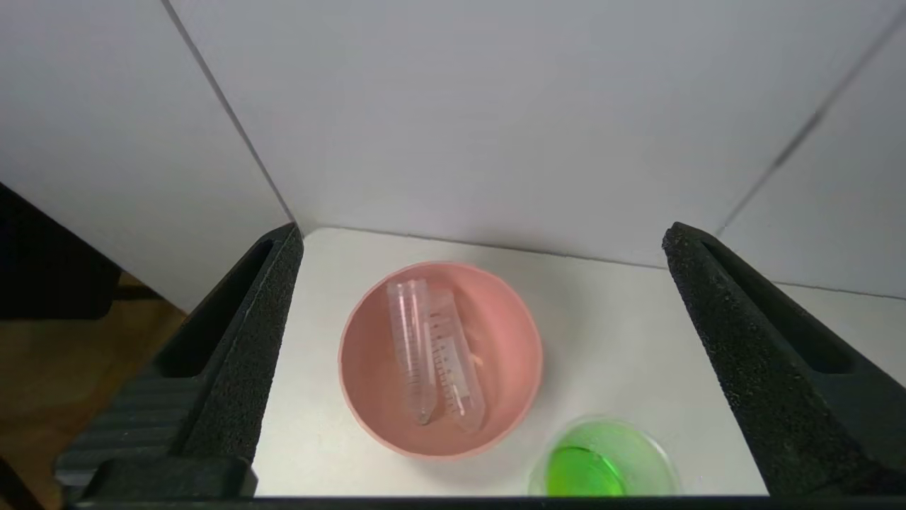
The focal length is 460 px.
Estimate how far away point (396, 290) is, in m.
0.376
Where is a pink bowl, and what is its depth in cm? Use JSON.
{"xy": [498, 324], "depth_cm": 38.0}
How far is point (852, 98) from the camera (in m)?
0.256
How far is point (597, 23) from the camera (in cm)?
24.0
